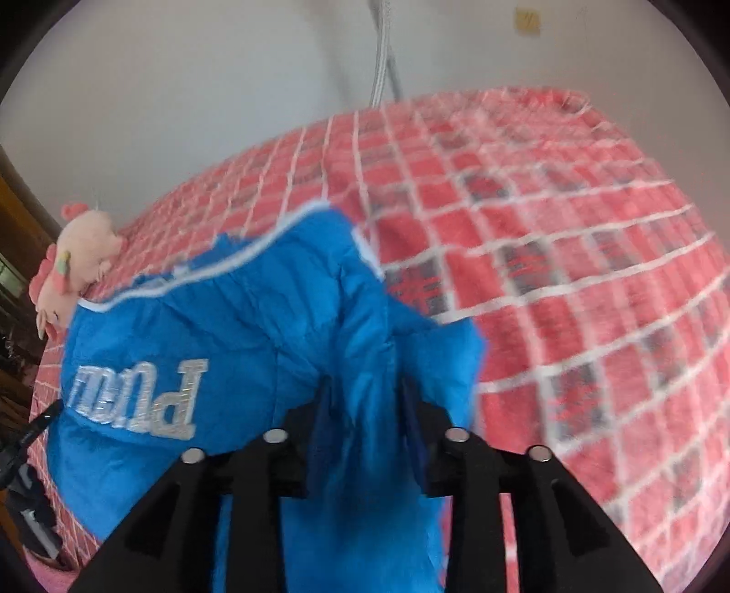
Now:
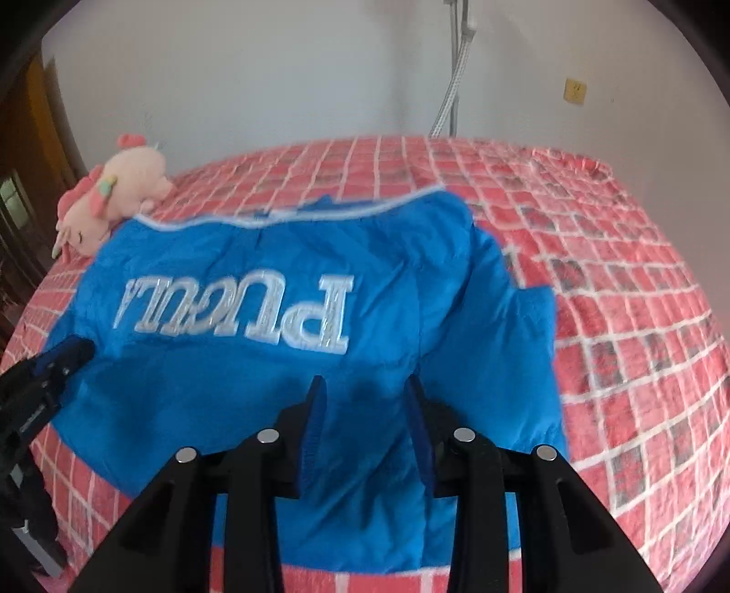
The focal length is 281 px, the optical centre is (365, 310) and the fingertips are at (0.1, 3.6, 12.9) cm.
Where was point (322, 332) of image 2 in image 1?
[175, 419]
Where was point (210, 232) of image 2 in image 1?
[124, 313]
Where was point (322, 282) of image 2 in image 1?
[180, 368]
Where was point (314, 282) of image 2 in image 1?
[176, 368]
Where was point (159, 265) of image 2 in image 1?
[92, 353]
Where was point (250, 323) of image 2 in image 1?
[132, 413]
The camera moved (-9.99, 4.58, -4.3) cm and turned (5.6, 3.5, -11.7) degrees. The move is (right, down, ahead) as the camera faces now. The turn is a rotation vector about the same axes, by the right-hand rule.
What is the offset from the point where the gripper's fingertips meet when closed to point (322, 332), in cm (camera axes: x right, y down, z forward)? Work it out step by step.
Match in image 1: (175, 419)
Lens distortion: too large to triangulate
Depth: about 15.5 cm
Right of the camera = (x - centre x) * depth / focal length = (322 - 365) * 15.5 / 281 = -2.4 cm
Down from the camera = (y - centre y) * depth / focal length = (332 - 310) * 15.5 / 281 = 1.2 cm
From the fingertips = (right, down, depth) - fingertips = (-2.4, 1.2, 15.5) - (0.1, 3.6, 12.9) = (-2.5, -2.4, 2.6) cm
Would closing now pinch that exact spot? no
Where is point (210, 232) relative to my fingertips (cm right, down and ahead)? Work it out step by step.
Match in image 1: (124, 313)
Lens distortion: too large to triangulate
Depth: about 22.8 cm
Right of the camera: about -14.7 cm
Down from the camera: about -7.3 cm
From the fingertips = (right, down, depth) - fingertips = (-14.7, -7.3, 22.8) - (0.1, 3.6, 12.9) = (-14.8, -10.9, 9.9) cm
Would closing now pinch that exact spot? no
